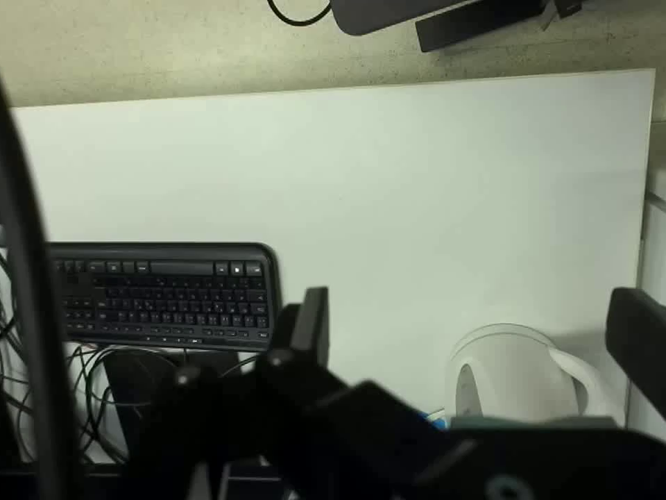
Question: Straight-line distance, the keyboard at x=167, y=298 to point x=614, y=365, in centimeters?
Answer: I'd say 62.3 centimeters.

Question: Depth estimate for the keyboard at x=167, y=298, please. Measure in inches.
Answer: It's 29.9 inches away.

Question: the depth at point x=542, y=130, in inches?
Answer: I'd estimate 23.1 inches.

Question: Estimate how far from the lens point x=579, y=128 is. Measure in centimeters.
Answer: About 57.4 centimeters from the camera.

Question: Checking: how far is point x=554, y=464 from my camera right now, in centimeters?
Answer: It's 8.5 centimeters away.

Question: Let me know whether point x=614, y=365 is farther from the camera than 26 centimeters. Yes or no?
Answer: Yes

